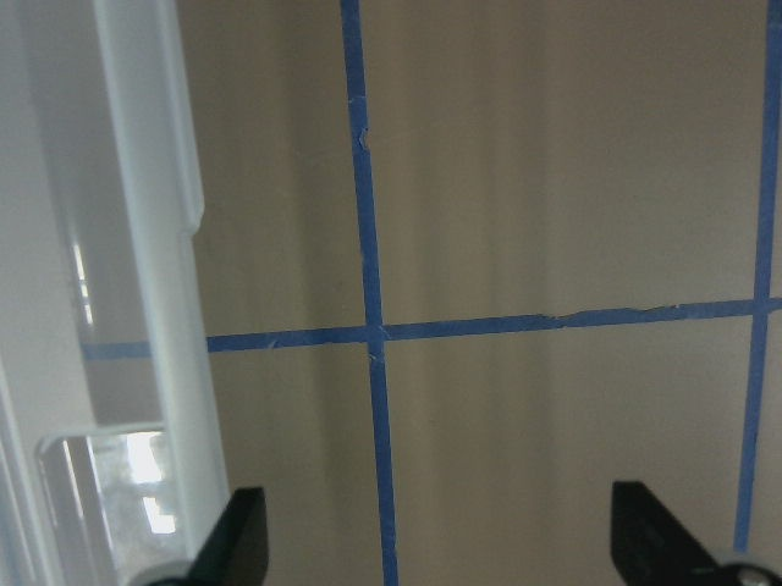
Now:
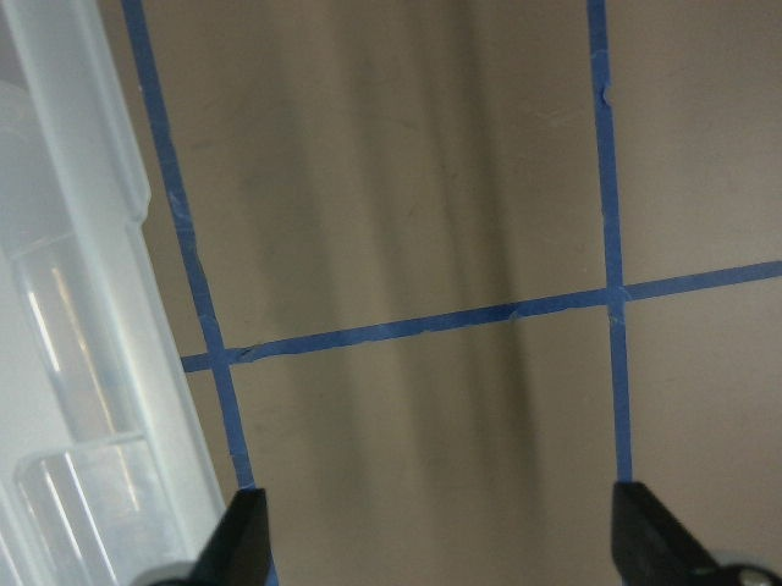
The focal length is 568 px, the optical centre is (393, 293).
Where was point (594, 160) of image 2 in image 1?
[352, 201]
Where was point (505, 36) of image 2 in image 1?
[263, 75]
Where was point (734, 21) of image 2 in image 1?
[492, 79]
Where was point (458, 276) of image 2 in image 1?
[218, 301]
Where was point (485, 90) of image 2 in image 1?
[244, 126]
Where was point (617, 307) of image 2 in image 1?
[376, 345]
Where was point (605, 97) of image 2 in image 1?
[362, 141]
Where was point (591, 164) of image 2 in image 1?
[350, 205]
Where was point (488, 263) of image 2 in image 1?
[247, 291]
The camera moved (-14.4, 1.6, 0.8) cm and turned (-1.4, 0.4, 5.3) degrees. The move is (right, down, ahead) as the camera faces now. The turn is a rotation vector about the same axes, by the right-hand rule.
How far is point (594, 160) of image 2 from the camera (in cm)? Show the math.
In image 1: (352, 201)
Lens distortion: small
With the camera's turn undone = (352, 201) rotated by (1.4, -0.4, -5.3) degrees = (339, 191)
Disparity in x = 339 − 594 = -255 px
Pixels from centre = 339 − 393 = -54 px
Depth = (focal length × move right − pixels from centre × move ahead) ÷ disparity = (568 × (-14.4) − (-54) × 0.8) ÷ (-255) = (-8179.2 − (-43.2)) ÷ (-255) = -8136 ÷ (-255) = 31.9 cm
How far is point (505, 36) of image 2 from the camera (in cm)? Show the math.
In image 1: (263, 75)
Lens distortion: small
With the camera's turn undone = (263, 75) rotated by (1.4, -0.4, -5.3) degrees = (237, 72)
Disparity in x = 237 − 505 = -268 px
Pixels from centre = 237 − 393 = -156 px
Depth = (focal length × move right − pixels from centre × move ahead) ÷ disparity = (568 × (-14.4) − (-156) × 0.8) ÷ (-268) = (-8179.2 − (-124.8)) ÷ (-268) = -8054.4 ÷ (-268) = 30.1 cm
